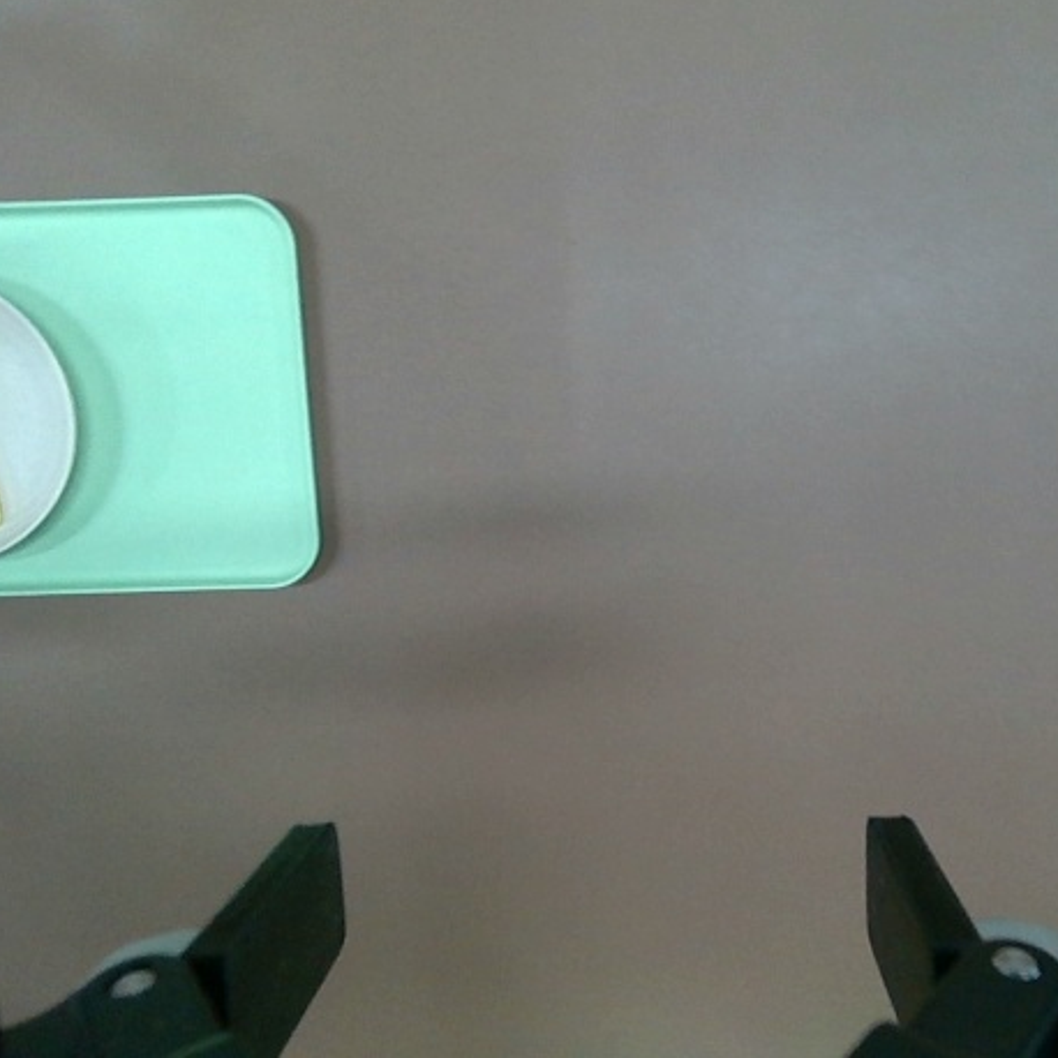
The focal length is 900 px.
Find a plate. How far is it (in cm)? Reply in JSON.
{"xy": [15, 375], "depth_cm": 60.7}
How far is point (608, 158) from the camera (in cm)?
58.0
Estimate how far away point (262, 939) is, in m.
0.119
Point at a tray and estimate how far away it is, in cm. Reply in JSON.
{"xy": [162, 301], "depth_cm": 60.0}
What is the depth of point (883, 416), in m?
0.602
